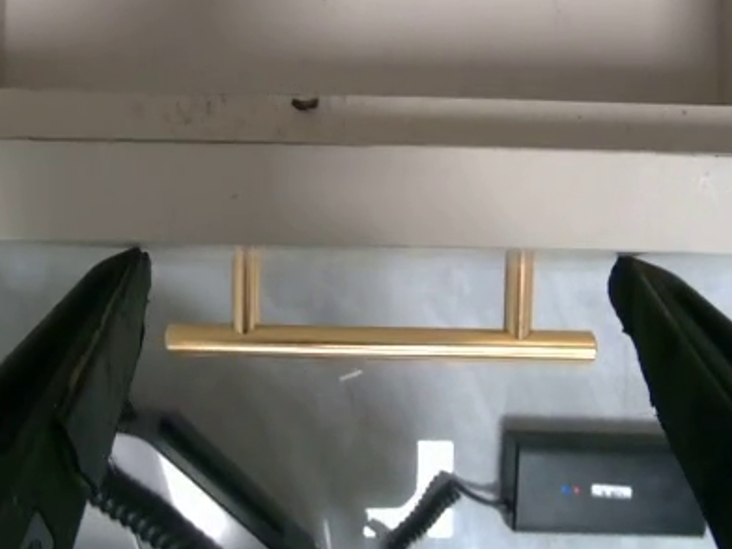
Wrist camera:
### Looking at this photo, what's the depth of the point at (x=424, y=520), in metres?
That's 0.694 metres.

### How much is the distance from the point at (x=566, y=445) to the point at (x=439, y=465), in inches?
They're about 5.6 inches apart.

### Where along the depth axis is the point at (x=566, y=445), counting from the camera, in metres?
I'd say 0.679 metres.

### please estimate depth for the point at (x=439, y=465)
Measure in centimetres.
69.6 centimetres or so.

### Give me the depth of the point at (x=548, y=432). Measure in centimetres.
Depth: 69.5 centimetres.

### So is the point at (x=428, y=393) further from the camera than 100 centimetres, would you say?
No

